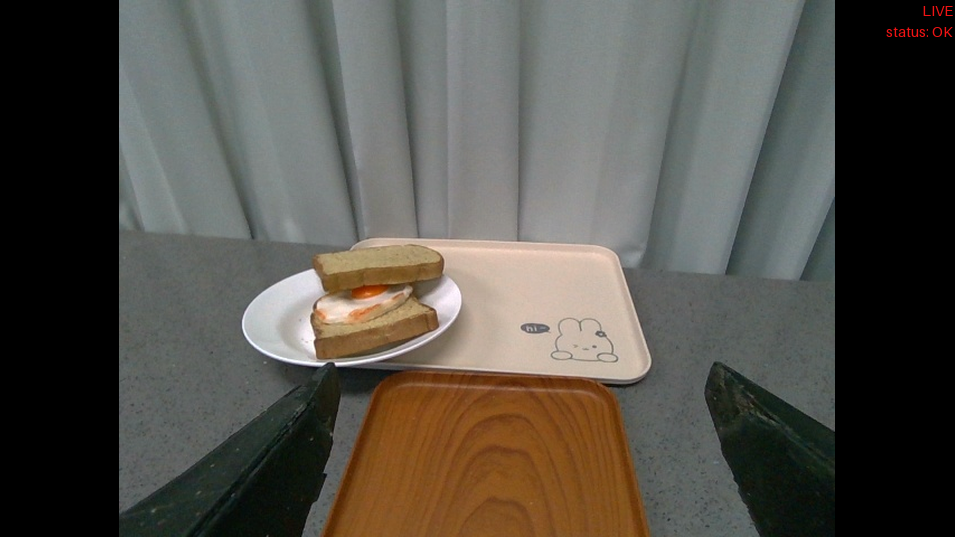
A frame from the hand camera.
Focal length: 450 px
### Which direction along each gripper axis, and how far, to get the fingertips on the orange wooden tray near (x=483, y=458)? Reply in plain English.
About 0.2 in to the left, 9.5 in down and 6.3 in forward.

